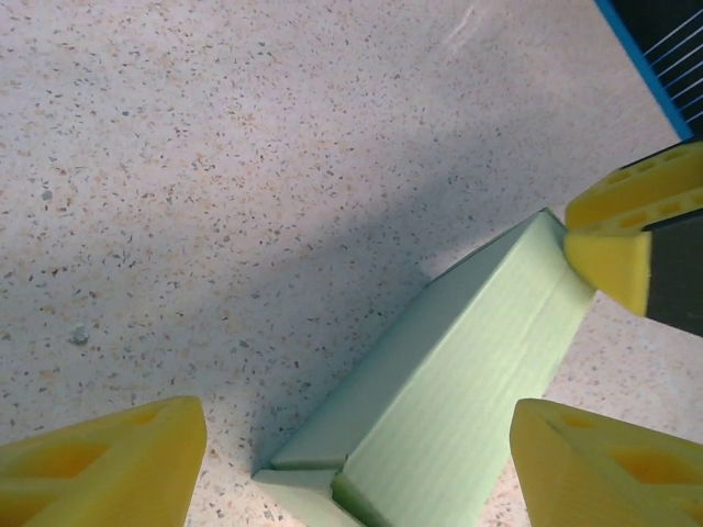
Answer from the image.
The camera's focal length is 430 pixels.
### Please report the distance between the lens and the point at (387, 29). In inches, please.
14.1 inches

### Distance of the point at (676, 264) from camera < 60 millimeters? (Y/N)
N

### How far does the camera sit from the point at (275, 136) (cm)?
27.1 centimeters

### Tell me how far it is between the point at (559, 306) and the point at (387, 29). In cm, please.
28.9 centimeters

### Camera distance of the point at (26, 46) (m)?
0.225 meters

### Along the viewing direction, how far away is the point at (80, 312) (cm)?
19.2 centimeters

